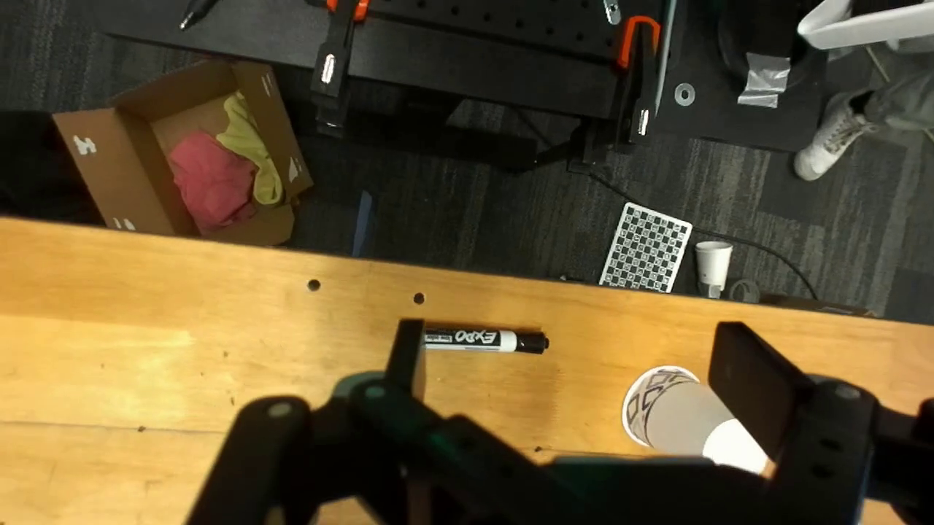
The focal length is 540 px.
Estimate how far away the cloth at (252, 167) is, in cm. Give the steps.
Real size ≈ 25.0 cm
Edges: (224, 103), (269, 204)
Size in pixels = √((269 - 224)² + (204 - 103)²) = 111 px
Distance = focal length × real size / size in pixels = 540 × 25.0 / 111 = 121.6 cm
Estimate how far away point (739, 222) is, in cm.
154.2
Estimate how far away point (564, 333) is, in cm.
45.5
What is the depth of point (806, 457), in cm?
8.8
